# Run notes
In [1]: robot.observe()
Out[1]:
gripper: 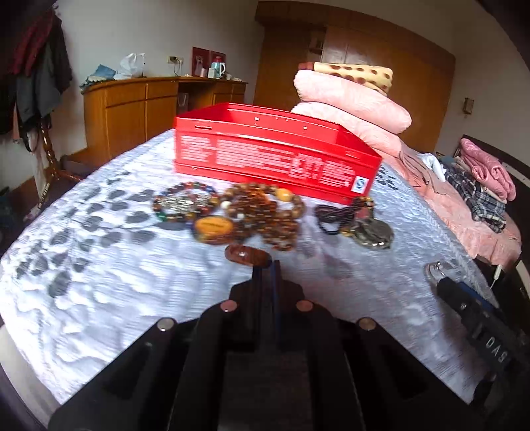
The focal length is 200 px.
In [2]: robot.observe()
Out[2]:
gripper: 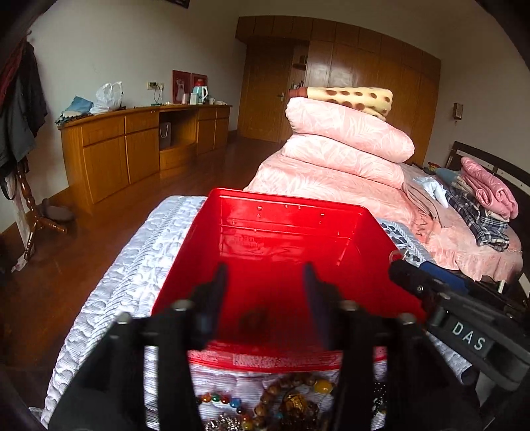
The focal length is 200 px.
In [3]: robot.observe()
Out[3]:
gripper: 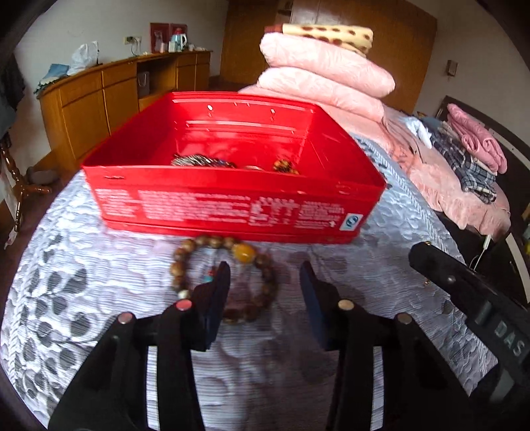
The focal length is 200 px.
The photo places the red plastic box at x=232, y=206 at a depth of 5.4 inches.
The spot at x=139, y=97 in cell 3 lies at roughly 51.9 inches from the camera.
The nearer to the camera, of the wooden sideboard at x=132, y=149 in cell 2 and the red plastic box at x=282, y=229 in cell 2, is the red plastic box.
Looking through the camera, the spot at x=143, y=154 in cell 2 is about 55.6 inches away.
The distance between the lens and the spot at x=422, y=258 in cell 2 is 12.4 inches.
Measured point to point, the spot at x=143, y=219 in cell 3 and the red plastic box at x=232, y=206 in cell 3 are 3.0 inches apart.
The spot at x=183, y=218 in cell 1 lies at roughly 6.1 inches from the camera.
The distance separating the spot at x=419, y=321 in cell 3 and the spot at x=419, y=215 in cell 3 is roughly 6.7 inches.
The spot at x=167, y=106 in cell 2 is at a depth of 57.0 inches.
